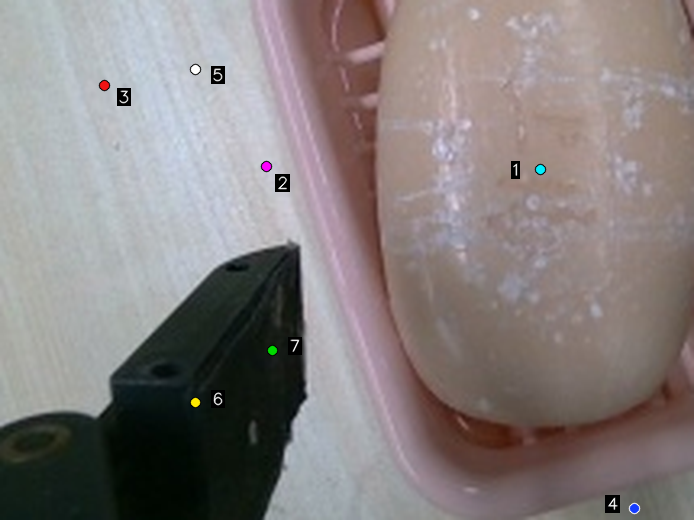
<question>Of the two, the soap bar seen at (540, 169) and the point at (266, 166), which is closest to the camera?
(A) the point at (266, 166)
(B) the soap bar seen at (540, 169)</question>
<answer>B</answer>
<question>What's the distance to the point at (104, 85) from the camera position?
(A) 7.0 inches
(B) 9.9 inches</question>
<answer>A</answer>
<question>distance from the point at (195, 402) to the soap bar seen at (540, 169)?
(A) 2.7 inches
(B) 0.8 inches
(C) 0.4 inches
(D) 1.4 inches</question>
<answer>A</answer>
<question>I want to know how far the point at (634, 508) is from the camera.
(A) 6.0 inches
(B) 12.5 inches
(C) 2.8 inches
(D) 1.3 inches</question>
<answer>A</answer>
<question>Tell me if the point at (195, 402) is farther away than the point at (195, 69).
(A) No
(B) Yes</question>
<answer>A</answer>
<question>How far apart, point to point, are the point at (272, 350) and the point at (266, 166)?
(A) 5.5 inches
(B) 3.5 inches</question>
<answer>B</answer>
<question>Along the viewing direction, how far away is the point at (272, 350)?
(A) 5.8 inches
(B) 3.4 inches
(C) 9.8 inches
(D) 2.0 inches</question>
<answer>B</answer>
